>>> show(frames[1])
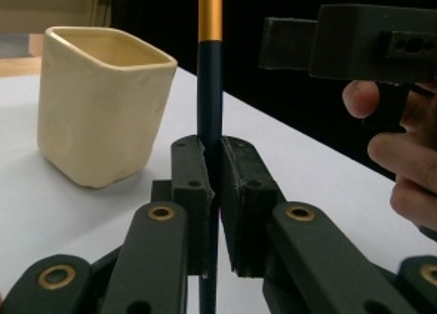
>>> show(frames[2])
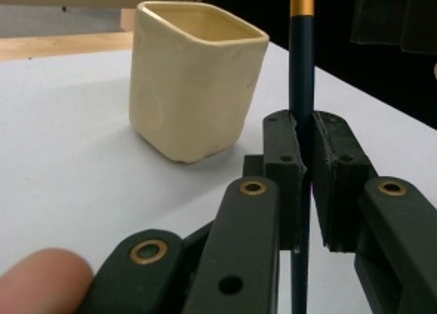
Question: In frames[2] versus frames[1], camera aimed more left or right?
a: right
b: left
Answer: b

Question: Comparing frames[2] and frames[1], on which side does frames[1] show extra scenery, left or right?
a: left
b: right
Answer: b

